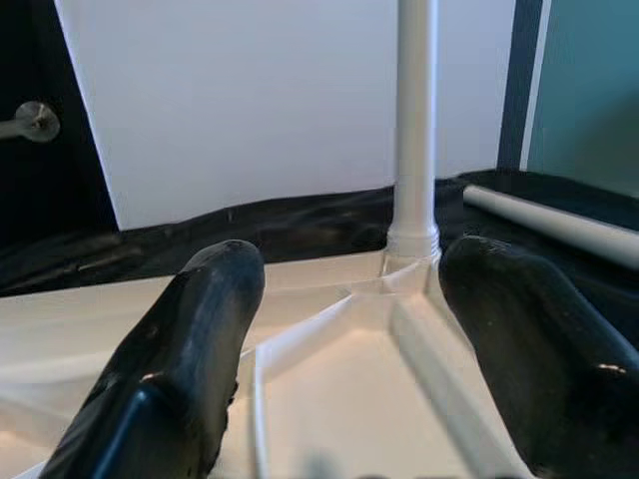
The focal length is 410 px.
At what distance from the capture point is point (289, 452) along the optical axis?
0.200 meters

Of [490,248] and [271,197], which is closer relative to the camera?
[490,248]

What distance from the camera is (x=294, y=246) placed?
0.483 m

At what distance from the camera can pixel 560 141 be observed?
3.002ft

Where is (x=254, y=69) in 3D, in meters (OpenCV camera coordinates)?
(-0.108, -0.274, 0.651)

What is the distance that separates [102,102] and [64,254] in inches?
10.12

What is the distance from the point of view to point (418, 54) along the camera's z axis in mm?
350

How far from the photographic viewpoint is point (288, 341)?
0.275 metres

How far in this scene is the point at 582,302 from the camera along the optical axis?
2.54 inches

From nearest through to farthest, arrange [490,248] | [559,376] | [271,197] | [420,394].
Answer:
1. [559,376]
2. [490,248]
3. [420,394]
4. [271,197]

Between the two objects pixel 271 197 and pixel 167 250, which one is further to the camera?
pixel 271 197

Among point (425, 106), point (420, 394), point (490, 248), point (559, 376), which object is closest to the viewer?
point (559, 376)

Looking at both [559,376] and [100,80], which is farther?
[100,80]

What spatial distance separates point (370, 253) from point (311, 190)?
0.376 metres

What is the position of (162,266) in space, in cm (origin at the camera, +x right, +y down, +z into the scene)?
(-17.9, 3.0, 45.5)

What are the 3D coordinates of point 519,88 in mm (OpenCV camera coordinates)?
(408, -313, 830)

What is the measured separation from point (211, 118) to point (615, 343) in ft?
2.197

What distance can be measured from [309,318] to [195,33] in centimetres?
52.0

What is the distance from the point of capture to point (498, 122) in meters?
0.837

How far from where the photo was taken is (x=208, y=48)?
2.043 feet

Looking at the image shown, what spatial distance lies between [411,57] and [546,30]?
65.3 cm

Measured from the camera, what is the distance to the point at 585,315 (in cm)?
6.2

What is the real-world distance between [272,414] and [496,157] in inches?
31.46
